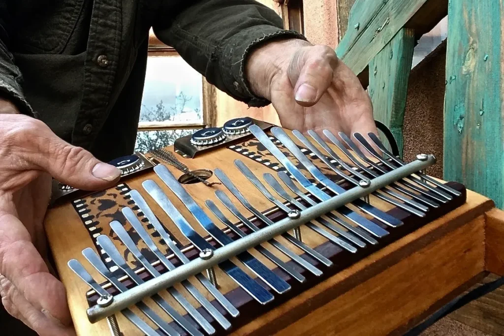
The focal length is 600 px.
Of the metal chain near (178, 165) and the spot at (126, 123), nearest the camera position is the metal chain near (178, 165).
Between the blue tinted metal blade near (312, 187) and the spot at (390, 192), the distance is 5.7 cm.
In this image, the depth of the blue tinted metal blade near (312, 187) is roughly 44.4 cm.
The spot at (390, 192) lies at roughly 44.0 cm from the camera.
The real-world distance between the spot at (126, 123) and the metal chain near (178, 165) is approximately 24.2 cm.
In the real scene, the spot at (388, 267) and the spot at (104, 15) are separated by 41.8 cm, point to point.
Along the camera's viewing axis, the spot at (104, 15) is 64.6 cm out.
The camera sees the spot at (388, 267) at a depth of 40.5 cm.
